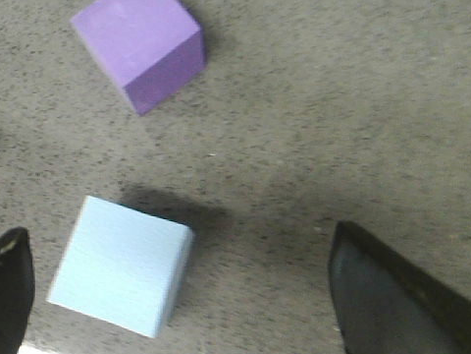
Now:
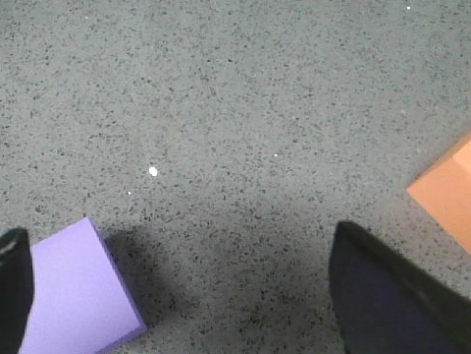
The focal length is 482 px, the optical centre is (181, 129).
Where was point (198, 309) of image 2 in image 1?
out of view
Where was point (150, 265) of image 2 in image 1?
out of view
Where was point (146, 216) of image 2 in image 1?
out of view
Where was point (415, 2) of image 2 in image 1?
out of view
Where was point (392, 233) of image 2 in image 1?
out of view
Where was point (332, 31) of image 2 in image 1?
out of view
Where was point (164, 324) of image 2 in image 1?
out of view
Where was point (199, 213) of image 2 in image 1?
out of view
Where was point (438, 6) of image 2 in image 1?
out of view
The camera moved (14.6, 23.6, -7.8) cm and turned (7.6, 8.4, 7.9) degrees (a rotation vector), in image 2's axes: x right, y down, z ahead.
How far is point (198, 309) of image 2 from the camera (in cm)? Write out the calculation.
In image 1: out of view, so can't triangulate
Depth by eye ≈ 28.8 cm
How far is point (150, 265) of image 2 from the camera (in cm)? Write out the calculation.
In image 1: out of view, so can't triangulate
Depth by eye ≈ 29.7 cm
